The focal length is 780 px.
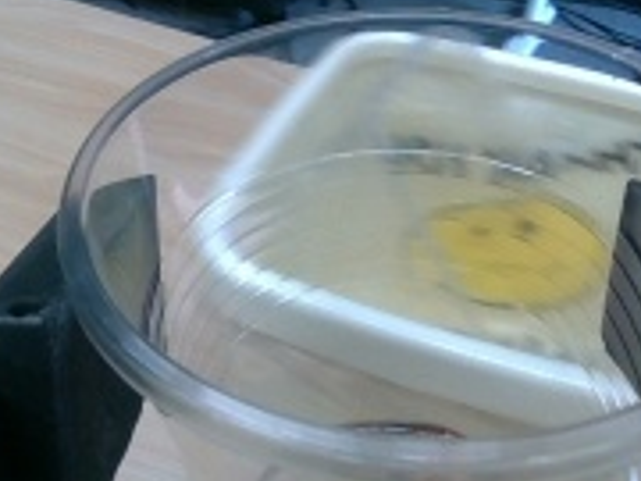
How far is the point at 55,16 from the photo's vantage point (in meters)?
0.61

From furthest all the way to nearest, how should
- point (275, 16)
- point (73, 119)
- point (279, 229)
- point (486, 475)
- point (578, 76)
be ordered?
point (275, 16), point (73, 119), point (279, 229), point (578, 76), point (486, 475)

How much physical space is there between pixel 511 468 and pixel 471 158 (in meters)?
0.09

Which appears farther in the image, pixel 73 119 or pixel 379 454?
pixel 73 119

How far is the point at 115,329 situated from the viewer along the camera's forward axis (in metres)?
0.07

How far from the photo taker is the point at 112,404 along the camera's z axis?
8.5 centimetres

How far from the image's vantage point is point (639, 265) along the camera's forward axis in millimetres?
112

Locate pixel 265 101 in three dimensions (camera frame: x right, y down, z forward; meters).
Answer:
(-0.009, -0.023, 0.126)

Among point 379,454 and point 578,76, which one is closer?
point 379,454

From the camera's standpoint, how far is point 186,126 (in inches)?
4.39

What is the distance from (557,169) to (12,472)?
0.311 ft

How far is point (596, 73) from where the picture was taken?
114mm

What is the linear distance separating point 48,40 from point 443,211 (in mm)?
510

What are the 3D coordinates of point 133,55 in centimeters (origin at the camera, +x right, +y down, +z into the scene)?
(-14.0, -13.9, 57.0)

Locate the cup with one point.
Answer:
[411,361]

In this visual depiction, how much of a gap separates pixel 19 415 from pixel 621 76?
89 mm

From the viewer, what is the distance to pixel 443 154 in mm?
144

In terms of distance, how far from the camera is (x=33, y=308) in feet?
0.24
